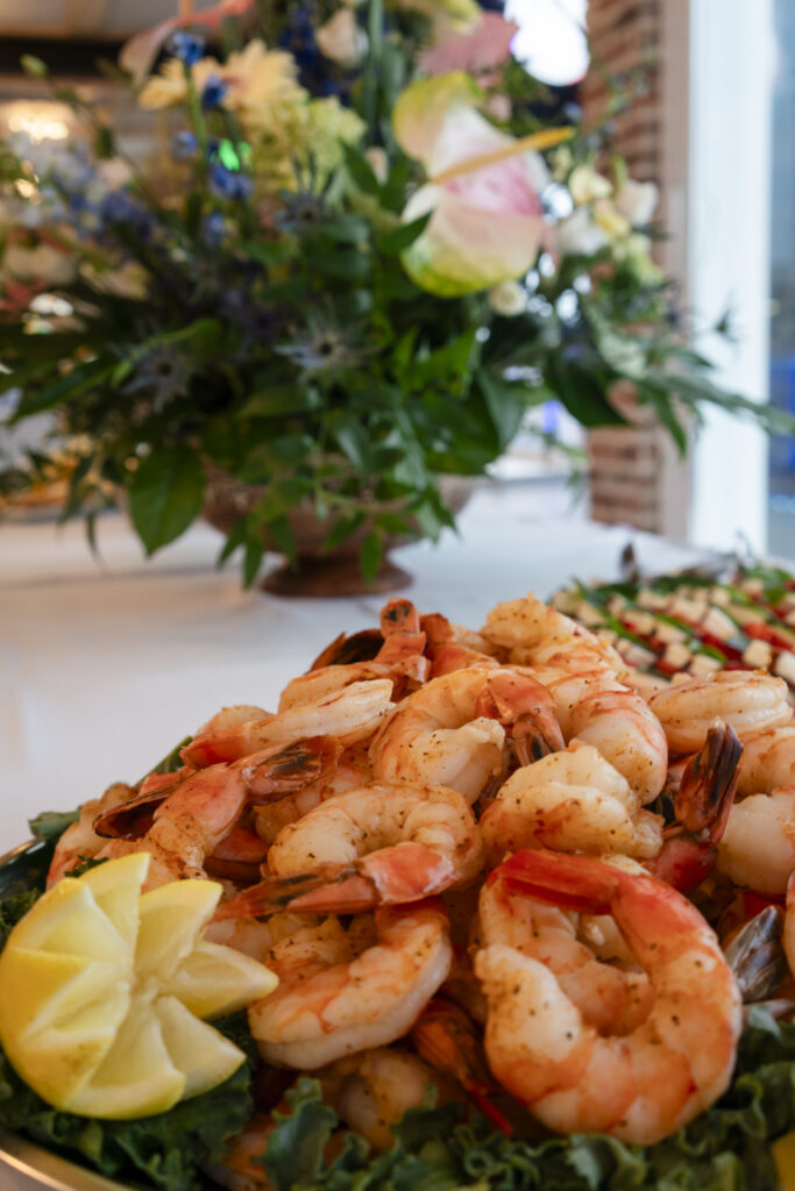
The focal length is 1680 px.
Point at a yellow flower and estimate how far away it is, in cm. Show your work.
Pixel: (241, 79)
Edges: (143, 88), (296, 81)
Apparent size = sqrt((296 - 143)^2 + (88 - 81)^2) = 153 px
Real size ≈ 7.5 cm
Distance = focal length * real size / apparent size = 1680 * 7.5 / 153 = 82.4 cm
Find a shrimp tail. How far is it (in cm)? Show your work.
Pixel: (700, 810)
Edges: (675, 888), (730, 726)
Apparent size = sqrt((730 - 675)^2 + (888 - 726)^2) = 171 px
Real size ≈ 4.5 cm
Distance = focal length * real size / apparent size = 1680 * 4.5 / 171 = 44.2 cm
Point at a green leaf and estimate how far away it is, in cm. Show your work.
Pixel: (165, 496)
Edges: (148, 554), (180, 448)
Apparent size = sqrt((180 - 148)^2 + (554 - 448)^2) = 111 px
Real size ≈ 5.4 cm
Distance = focal length * real size / apparent size = 1680 * 5.4 / 111 = 81.7 cm
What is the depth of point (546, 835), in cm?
43.9
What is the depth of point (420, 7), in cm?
87.7
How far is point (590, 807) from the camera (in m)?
0.437
